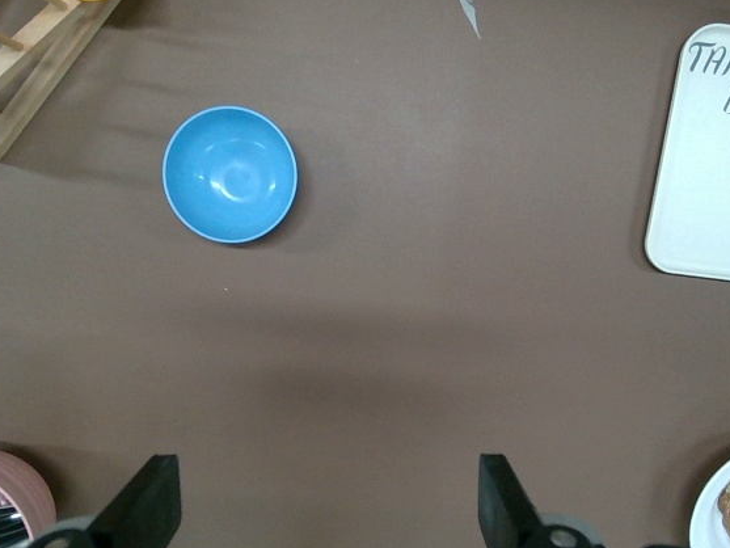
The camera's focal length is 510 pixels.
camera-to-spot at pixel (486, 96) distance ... 54.5 cm
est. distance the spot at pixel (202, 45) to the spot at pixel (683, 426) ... 69.4 cm
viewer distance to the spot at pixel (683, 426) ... 59.2 cm
